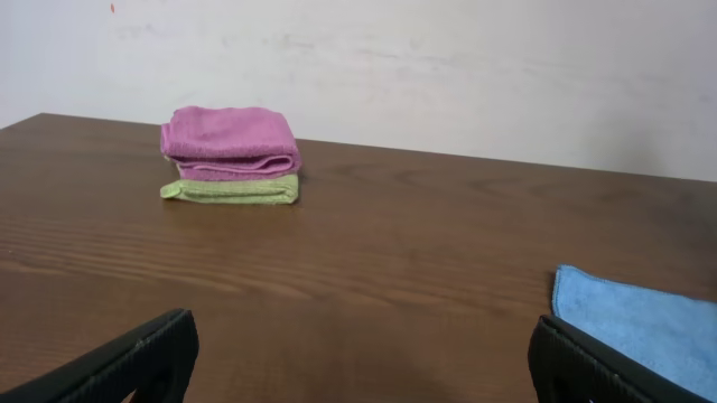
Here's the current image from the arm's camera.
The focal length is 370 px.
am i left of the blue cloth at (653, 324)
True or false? true
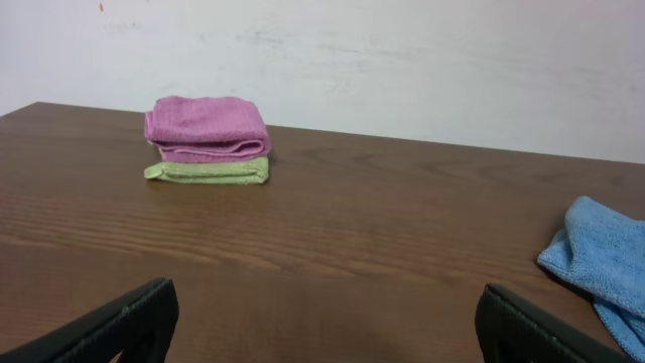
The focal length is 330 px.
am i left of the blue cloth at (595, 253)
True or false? true
